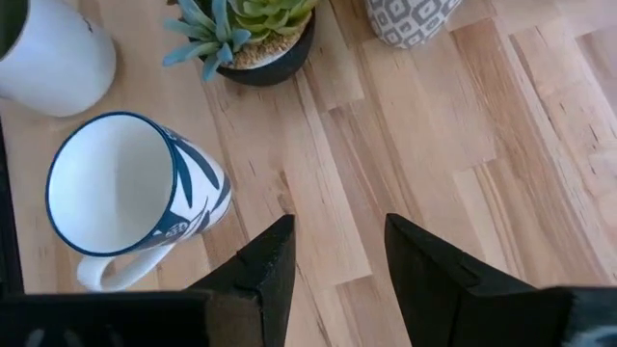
If this picture were projected onto a screen, which side would the patterned grey-white mug at 410,17 be on for the audience in front: right or left? right
Wiping the photo from its right edge toward its left edge, which gets reached sooner, the blue-leaf mug at 135,197 or the patterned grey-white mug at 410,17? the patterned grey-white mug
Suppose the image is mirrored across its horizontal midline. Is the blue-leaf mug at 135,197 then left or right of centre? left
